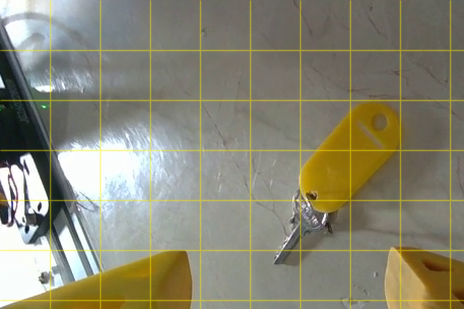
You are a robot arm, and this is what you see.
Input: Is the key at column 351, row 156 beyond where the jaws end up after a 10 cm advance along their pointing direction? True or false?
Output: false
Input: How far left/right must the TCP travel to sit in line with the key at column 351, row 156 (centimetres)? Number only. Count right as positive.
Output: 2.4
